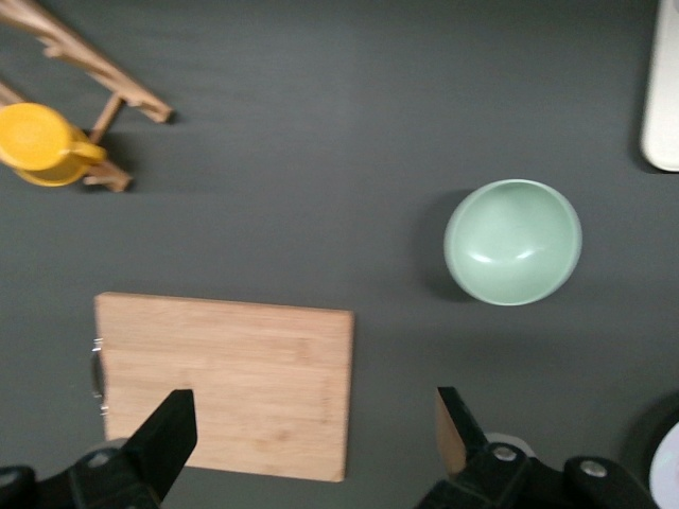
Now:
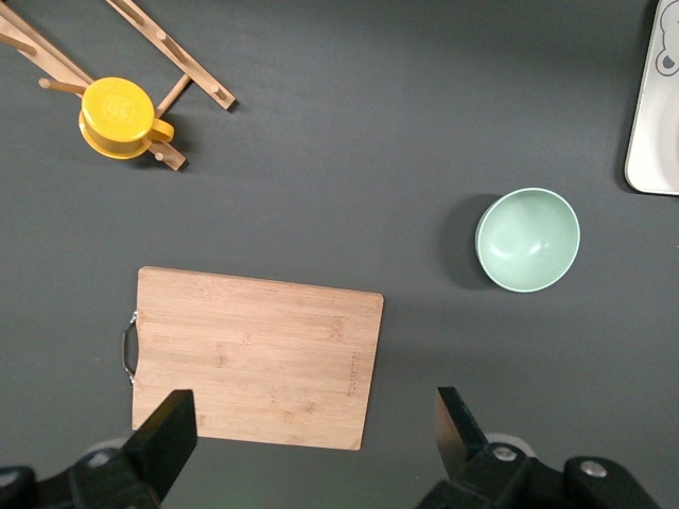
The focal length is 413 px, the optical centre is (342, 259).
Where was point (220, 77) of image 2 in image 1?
[155, 88]
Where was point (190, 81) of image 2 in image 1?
[121, 96]
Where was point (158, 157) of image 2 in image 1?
[90, 181]
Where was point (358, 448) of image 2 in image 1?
[339, 479]
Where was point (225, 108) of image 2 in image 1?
[162, 121]
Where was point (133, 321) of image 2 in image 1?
[96, 349]
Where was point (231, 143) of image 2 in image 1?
[174, 158]
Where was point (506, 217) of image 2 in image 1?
[488, 216]
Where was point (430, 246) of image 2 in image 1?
[401, 255]
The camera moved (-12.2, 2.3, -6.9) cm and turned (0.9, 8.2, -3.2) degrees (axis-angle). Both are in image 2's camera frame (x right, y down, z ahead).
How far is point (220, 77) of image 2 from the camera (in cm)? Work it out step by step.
Same point in image 1: (155, 88)
Lens distortion: small
Without the rotation = (155, 88) rotated by (-0.9, -8.2, 3.2) degrees = (91, 70)
Disparity in x = 91 - 220 = -129 px
Pixels from centre = 91 - 342 = -251 px
Depth = (focal length * move right - pixels from centre * move ahead) / disparity = (413 * (-12.2) - (-251) * (-6.9)) / (-129) = (-5038.6 - 1731.9) / (-129) = -6770.5 / (-129) = 52.5 cm
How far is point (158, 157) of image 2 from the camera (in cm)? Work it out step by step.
Same point in image 1: (90, 181)
Lens distortion: small
Without the rotation = (90, 181) rotated by (-0.9, -8.2, 3.2) degrees = (7, 163)
Disparity in x = 7 - 158 = -151 px
Pixels from centre = 7 - 342 = -335 px
Depth = (focal length * move right - pixels from centre * move ahead) / disparity = (413 * (-12.2) - (-335) * (-6.9)) / (-151) = (-5038.6 - 2311.5) / (-151) = -7350.1 / (-151) = 48.7 cm
